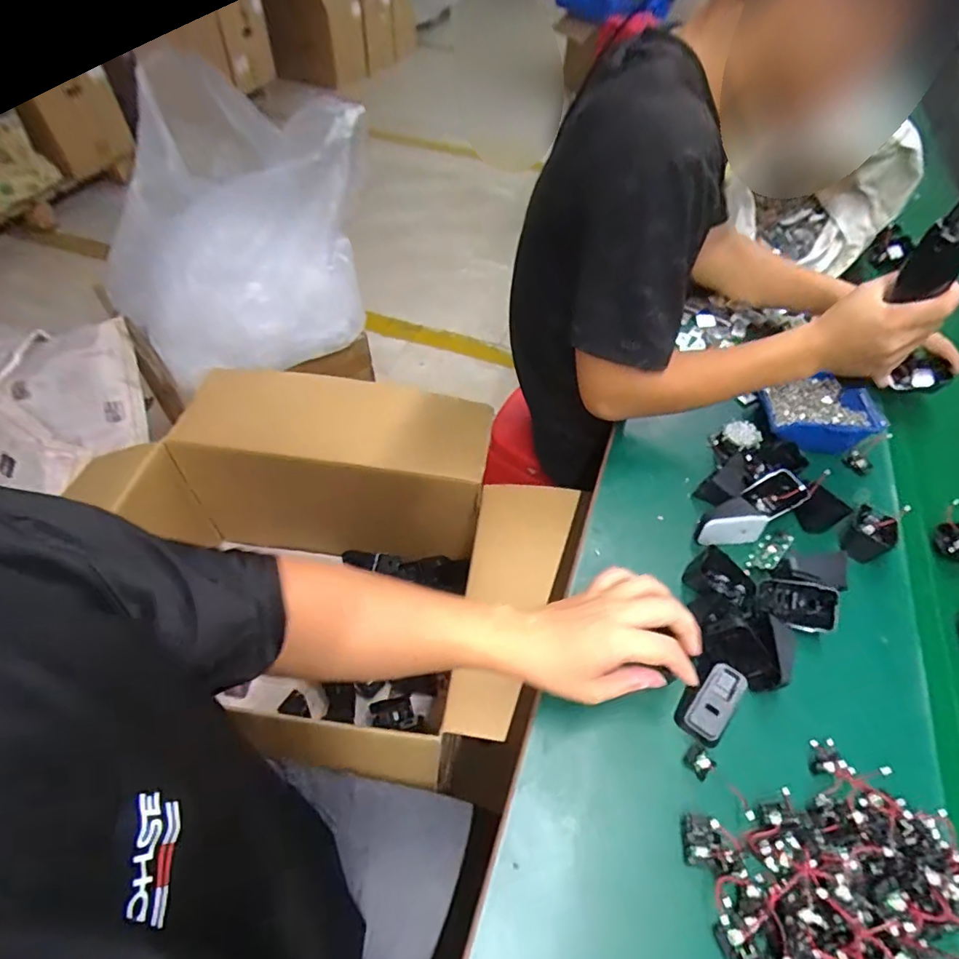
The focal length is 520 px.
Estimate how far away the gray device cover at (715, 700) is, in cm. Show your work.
Endpoints: (733, 668), (696, 737)
True size ≈ 7.1 cm
Size in pixels = √((733 - 696)² + (737 - 668)²) = 78 px
Depth = focal length · true size / size in pixels = 520 · 7.1 / 78 = 47.3 cm
